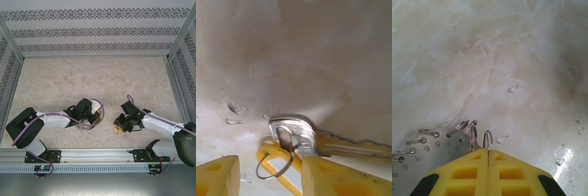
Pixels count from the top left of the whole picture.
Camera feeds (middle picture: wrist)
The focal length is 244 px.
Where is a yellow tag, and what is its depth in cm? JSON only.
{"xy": [285, 178], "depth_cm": 11.8}
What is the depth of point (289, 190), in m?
0.119
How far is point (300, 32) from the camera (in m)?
0.073
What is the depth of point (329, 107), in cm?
8.4
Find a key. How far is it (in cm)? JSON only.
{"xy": [343, 147], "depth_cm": 9.1}
